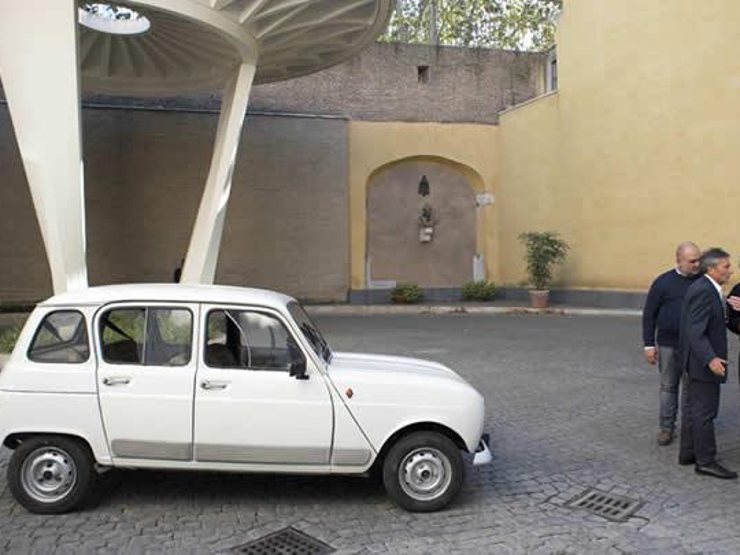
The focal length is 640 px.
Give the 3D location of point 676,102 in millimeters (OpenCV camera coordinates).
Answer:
(7900, -4527, 15969)

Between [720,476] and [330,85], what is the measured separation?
790 inches

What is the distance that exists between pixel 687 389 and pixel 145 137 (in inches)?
749

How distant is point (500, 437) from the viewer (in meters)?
6.09

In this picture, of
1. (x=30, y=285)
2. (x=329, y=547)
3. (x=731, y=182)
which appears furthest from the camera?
(x=30, y=285)

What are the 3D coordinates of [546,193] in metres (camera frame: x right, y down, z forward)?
(5.82, -2.76, 20.71)

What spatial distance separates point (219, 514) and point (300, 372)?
114 centimetres

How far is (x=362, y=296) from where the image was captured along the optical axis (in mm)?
22100

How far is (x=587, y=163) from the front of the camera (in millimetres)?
18819

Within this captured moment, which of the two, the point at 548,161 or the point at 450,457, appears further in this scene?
the point at 548,161

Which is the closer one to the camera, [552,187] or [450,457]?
[450,457]

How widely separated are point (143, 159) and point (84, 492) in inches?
696

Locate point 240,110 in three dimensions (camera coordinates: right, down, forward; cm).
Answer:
(-277, -360, 1386)

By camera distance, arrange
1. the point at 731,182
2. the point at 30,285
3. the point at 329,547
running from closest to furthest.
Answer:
the point at 329,547 < the point at 731,182 < the point at 30,285

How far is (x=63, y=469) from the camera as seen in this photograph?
176 inches

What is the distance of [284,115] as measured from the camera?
21.6 m

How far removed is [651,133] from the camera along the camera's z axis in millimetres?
16677

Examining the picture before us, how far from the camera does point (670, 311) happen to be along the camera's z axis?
569 cm

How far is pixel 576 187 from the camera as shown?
63.3 feet

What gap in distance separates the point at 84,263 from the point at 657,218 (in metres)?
13.8

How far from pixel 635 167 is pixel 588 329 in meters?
5.76

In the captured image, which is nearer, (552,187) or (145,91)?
(145,91)

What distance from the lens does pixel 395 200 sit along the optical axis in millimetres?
23157
